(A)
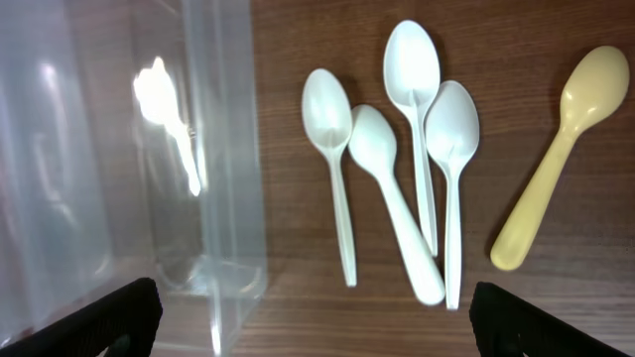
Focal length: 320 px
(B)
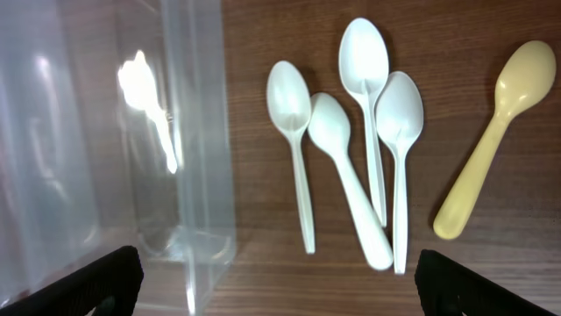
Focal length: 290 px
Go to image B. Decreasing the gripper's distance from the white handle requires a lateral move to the right.
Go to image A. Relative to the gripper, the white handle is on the right.
